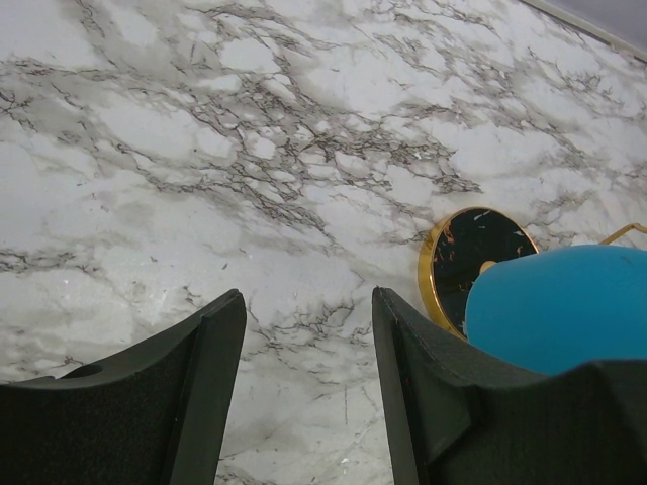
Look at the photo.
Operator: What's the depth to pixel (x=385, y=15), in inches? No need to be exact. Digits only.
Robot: 18
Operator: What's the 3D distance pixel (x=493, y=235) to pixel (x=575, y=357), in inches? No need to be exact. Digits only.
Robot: 10
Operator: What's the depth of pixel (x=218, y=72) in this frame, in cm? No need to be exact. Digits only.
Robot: 37
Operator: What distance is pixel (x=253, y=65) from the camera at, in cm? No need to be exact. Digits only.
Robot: 38
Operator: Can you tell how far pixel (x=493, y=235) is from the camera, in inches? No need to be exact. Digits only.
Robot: 16
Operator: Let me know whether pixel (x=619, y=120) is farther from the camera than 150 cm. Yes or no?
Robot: No
